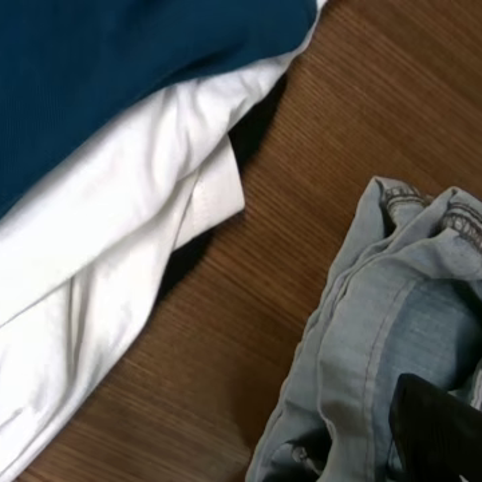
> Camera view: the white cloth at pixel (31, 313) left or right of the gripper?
left
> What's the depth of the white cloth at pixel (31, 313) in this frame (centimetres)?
16.5cm
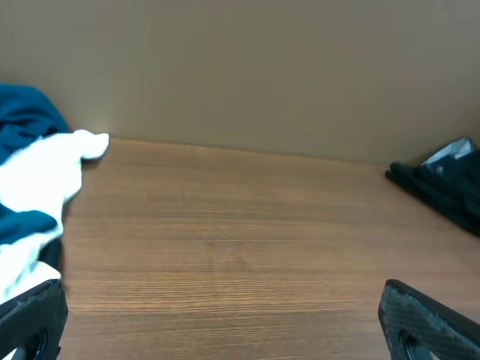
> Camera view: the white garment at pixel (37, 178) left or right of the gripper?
left
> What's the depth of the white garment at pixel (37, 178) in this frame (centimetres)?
40.4cm
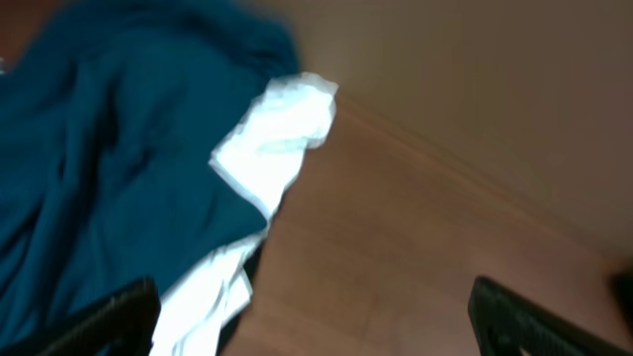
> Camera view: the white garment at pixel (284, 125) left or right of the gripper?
left
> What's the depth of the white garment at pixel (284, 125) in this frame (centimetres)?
43.9cm
